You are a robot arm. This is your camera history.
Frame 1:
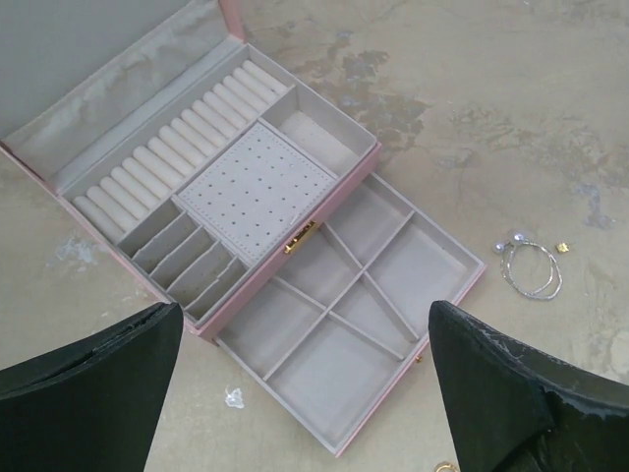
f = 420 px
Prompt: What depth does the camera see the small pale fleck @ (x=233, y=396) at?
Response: 37.8 centimeters

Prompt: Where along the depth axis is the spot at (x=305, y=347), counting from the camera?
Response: 39.1 centimeters

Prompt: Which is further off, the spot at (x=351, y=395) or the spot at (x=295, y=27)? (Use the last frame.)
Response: the spot at (x=295, y=27)

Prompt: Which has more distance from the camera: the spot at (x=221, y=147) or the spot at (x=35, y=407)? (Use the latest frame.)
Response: the spot at (x=221, y=147)

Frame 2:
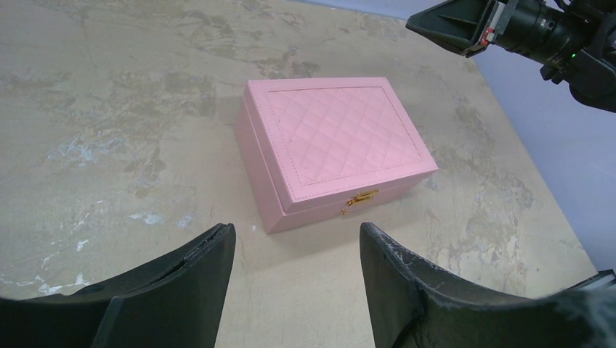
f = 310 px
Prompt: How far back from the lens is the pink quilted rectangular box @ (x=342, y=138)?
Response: 40.0 centimeters

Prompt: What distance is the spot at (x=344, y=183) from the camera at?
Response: 36.9 centimeters

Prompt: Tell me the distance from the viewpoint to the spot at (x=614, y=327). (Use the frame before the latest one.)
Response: 40.7 centimeters

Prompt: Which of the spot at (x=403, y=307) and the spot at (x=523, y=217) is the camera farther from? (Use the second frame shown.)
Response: the spot at (x=523, y=217)

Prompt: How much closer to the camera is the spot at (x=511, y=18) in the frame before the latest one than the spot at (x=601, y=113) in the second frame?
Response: 9.3 centimeters

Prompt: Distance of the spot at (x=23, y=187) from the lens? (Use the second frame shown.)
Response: 34.0 centimeters

